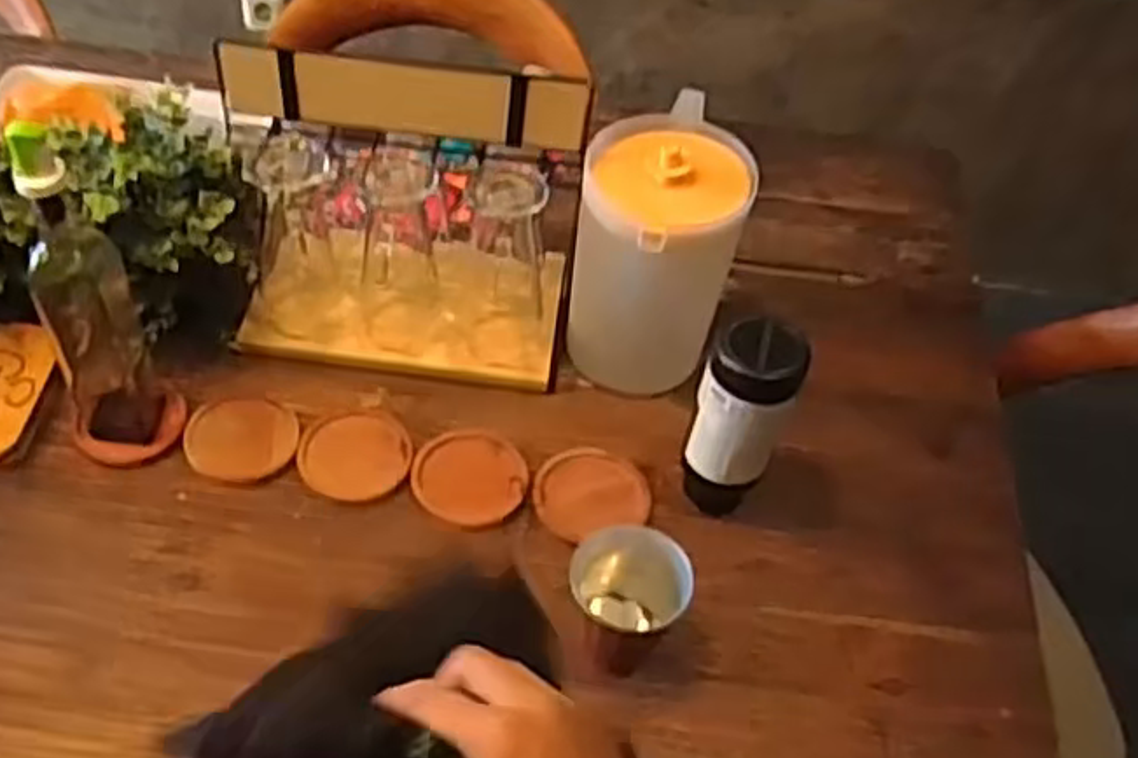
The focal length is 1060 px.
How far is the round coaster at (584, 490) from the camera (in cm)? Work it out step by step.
Endpoints: (530, 495), (652, 495)
Physical span ≈ 10.4 cm
Span in pixels = 652 − 530 = 122 px
Distance = focal length × physical span / span in pixels = 1060 × 10.4 / 122 = 90.4 cm
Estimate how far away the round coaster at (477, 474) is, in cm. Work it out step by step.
Endpoints: (409, 479), (530, 479)
Physical span ≈ 10.4 cm
Span in pixels = 530 − 409 = 121 px
Distance = focal length × physical span / span in pixels = 1060 × 10.4 / 121 = 91.1 cm
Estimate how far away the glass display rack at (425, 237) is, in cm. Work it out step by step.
Endpoints: (221, 98), (593, 98)
Physical span ≈ 32.4 cm
Span in pixels = 593 − 221 = 372 px
Distance = focal length × physical span / span in pixels = 1060 × 32.4 / 372 = 92.3 cm
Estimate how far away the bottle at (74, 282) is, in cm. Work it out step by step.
Endpoints: (23, 120), (132, 446)
Physical span ≈ 26.6 cm
Span in pixels = √((132 − 23)² + (446 − 120)²) = 344 px
Distance = focal length × physical span / span in pixels = 1060 × 26.6 / 344 = 82.0 cm
